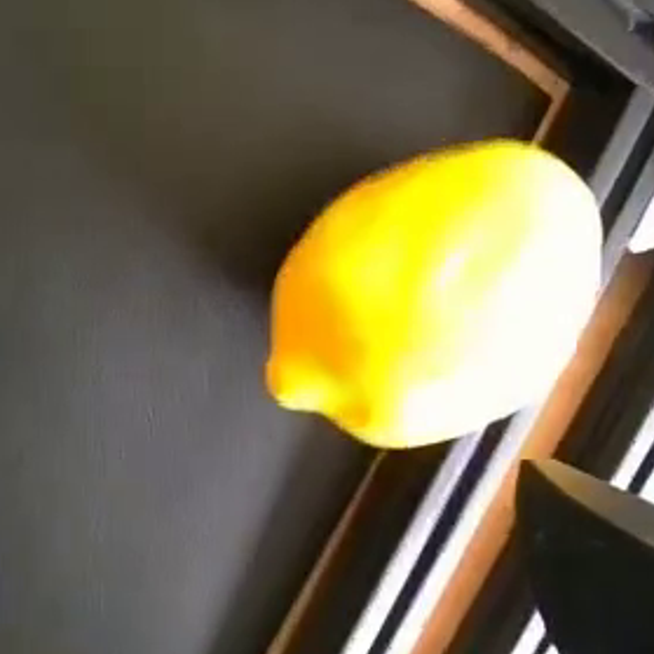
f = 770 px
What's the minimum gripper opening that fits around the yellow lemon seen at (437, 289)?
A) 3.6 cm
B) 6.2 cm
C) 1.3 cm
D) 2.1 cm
B
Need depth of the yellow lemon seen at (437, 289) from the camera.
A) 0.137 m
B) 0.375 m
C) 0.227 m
A
